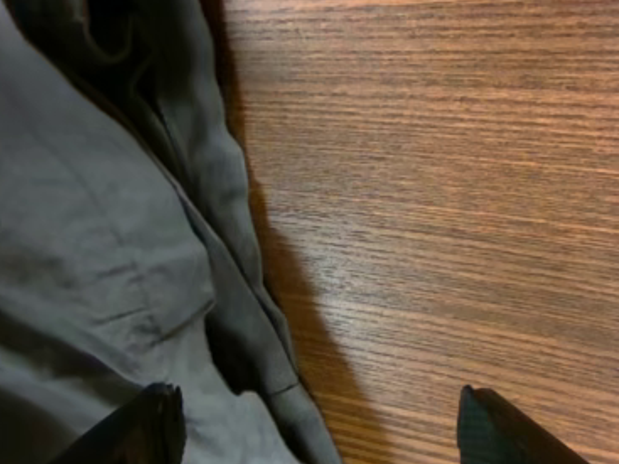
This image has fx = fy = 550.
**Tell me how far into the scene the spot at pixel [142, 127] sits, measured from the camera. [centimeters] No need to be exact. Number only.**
16

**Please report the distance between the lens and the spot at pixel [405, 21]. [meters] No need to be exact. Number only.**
0.13

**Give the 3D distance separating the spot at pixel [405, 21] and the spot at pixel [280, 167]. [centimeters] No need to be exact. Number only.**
5

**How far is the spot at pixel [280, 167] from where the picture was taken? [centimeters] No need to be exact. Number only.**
16

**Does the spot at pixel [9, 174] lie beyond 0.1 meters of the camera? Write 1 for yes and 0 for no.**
1

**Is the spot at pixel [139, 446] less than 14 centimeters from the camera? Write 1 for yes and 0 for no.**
1

